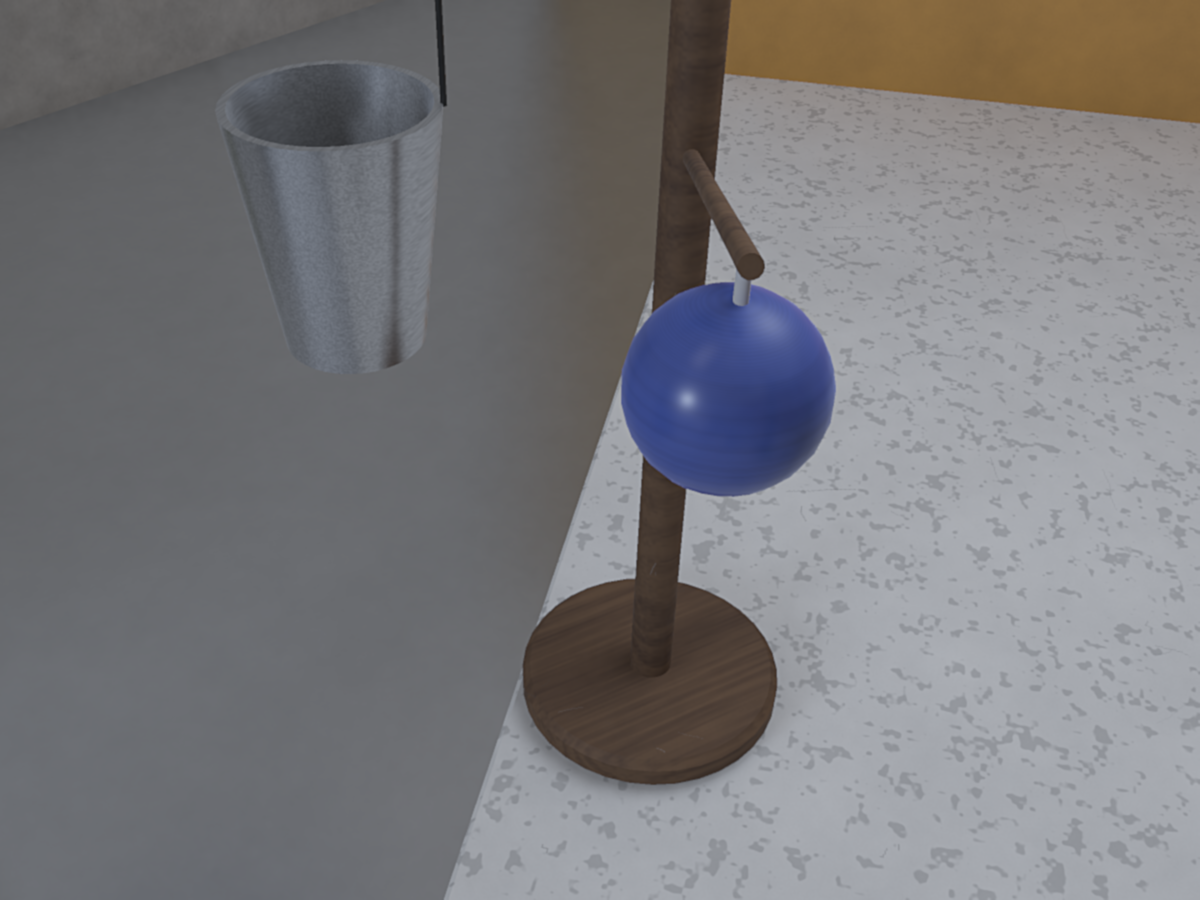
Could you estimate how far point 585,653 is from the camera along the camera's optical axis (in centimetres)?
51.0

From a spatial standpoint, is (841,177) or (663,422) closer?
(663,422)

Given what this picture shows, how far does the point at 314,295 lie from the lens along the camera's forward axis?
417mm

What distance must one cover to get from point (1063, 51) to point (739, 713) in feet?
2.284

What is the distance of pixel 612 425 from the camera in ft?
2.143

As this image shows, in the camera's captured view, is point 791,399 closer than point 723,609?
Yes

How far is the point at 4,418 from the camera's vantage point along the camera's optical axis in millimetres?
1681

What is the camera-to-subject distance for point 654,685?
19.60 inches

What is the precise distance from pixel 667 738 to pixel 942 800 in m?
0.106

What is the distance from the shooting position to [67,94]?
245.3cm

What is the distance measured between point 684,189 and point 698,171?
4.7 centimetres

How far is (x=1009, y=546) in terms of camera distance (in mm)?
588

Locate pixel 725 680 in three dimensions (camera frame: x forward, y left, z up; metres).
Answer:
(0.501, -0.050, -0.092)

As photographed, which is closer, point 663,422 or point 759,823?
point 663,422

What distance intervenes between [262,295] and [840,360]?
4.627ft

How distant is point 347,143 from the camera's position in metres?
0.446

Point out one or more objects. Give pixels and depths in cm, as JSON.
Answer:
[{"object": "ball", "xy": [728, 390], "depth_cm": 23.1}]

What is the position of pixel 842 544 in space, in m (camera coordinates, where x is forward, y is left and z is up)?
(0.586, -0.113, -0.044)
